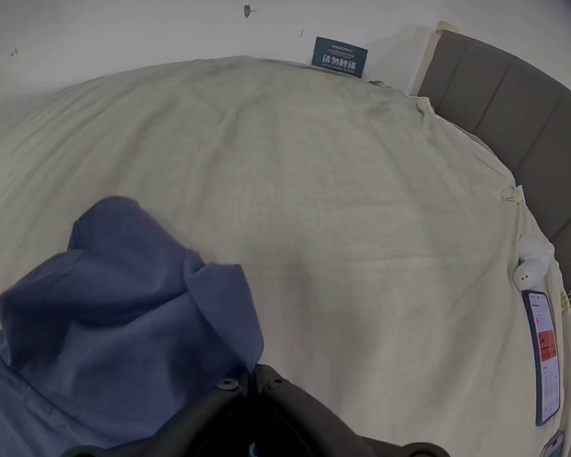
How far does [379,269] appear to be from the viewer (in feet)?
0.537

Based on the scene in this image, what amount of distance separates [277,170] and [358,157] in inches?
4.09

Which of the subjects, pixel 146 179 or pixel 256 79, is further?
pixel 256 79

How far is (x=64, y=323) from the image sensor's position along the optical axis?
0.311 ft

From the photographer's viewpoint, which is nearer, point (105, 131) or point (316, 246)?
point (316, 246)

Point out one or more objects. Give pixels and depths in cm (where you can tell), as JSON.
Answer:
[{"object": "cloth", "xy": [97, 335], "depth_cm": 9.7}, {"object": "grey padded headboard", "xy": [567, 154]}]

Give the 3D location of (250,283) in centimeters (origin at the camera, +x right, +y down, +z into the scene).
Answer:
(-2.1, 3.3, 14.0)

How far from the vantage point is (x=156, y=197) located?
0.563 ft

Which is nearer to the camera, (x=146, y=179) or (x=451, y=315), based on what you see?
(x=451, y=315)

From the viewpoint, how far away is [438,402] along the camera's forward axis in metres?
0.106

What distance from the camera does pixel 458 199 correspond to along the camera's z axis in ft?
0.833

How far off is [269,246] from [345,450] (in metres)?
0.130

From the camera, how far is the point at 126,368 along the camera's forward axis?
0.297 ft

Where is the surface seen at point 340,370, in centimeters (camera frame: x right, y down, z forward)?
(3.4, 7.8, 11.5)

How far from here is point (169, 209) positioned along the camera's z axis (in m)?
0.166

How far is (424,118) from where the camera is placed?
439 mm

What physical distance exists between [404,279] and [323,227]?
0.073 m

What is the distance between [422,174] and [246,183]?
221 millimetres
